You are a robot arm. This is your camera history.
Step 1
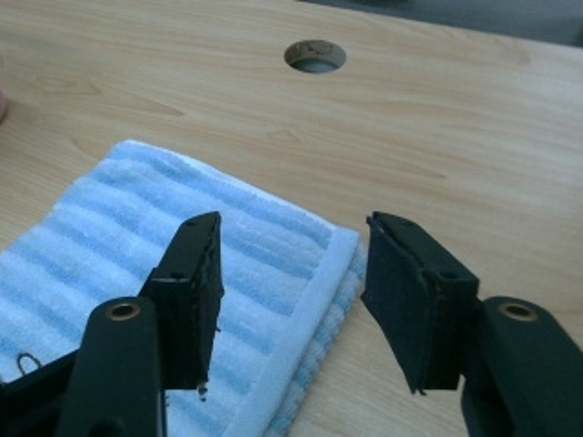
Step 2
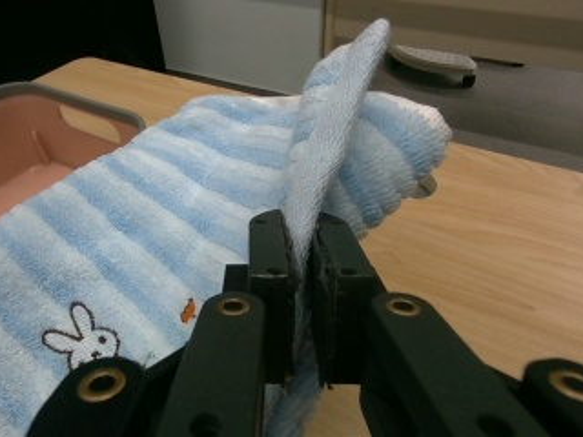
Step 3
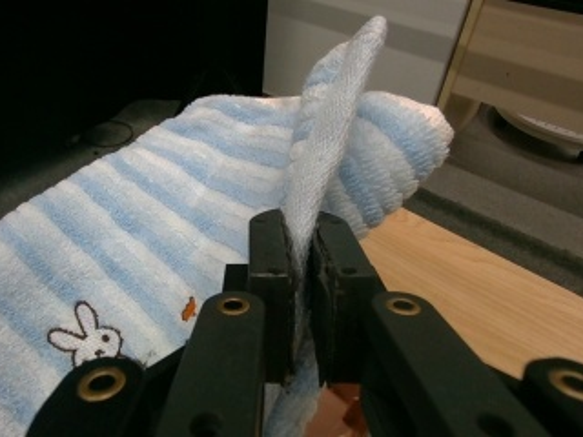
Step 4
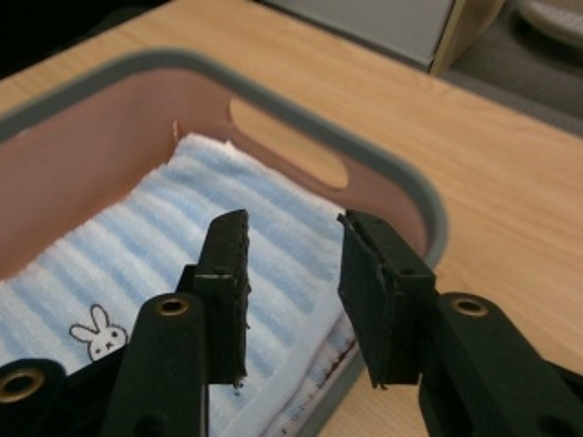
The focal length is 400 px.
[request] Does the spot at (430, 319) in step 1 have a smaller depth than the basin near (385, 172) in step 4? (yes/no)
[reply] Yes
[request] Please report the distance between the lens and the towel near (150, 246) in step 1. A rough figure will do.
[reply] 0.19 metres
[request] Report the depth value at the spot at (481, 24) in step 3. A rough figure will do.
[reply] 1.14 metres
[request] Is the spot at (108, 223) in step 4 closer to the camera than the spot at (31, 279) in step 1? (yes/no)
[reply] No
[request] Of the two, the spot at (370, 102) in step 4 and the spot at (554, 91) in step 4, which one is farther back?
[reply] The spot at (554, 91) in step 4
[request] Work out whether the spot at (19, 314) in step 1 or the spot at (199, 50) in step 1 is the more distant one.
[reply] The spot at (199, 50) in step 1
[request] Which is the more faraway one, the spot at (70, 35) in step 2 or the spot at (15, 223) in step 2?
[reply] The spot at (70, 35) in step 2
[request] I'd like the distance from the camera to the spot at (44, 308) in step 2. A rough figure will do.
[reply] 0.12 metres
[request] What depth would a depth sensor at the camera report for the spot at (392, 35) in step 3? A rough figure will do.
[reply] 1.26 metres
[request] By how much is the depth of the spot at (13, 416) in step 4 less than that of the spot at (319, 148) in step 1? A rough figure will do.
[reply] 0.20 metres
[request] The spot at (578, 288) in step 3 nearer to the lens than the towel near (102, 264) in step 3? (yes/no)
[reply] No
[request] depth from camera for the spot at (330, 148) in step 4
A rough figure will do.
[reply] 0.19 metres
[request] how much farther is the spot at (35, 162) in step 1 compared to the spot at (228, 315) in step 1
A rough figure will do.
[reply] 0.07 metres
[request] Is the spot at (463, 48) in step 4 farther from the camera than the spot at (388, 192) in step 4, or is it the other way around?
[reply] The spot at (463, 48) in step 4
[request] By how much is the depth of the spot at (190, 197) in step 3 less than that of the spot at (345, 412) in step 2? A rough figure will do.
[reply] 0.06 metres
